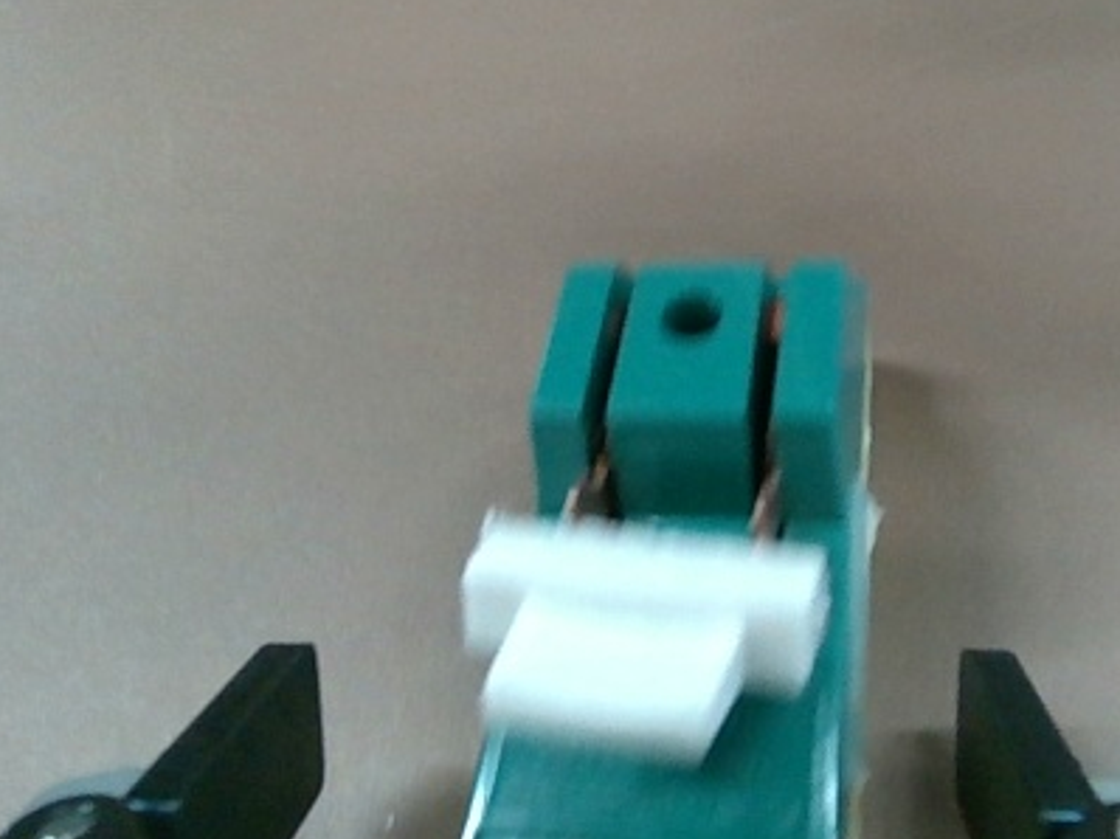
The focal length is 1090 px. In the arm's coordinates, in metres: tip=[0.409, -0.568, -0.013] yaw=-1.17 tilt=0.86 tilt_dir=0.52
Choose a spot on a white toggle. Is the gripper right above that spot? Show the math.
White toggle: pixel (637, 632)
Spot straight below the gripper: (638, 711)
Gap right in the image ≈ 0.011 m
Gap up in the image ≈ -0.013 m (measured parallel to the ground, though from here the point appears above the landing spot)
Image right, in the arm's axes = (cos(yaw), sin(yaw)) = (cos(-1.17), sin(-1.17)) = (0.390, -0.921)
Image up, in the arm's axes = (-sin(yaw), cos(yaw)) = (0.921, 0.390)
Move = gap right · image right + gap up · image up = 0.011 · (0.390, -0.921) + (-0.013) · (0.921, 0.390) = (-0.008, -0.015) m
Target = tip + move = (0.409, -0.568) + (-0.008, -0.015) = (0.401, -0.583) m
Length of the move = √((-0.008)² + (-0.015)²) = 0.017 m
Lined up (within 0.02 m)? 0.017 < 0.02, so yes
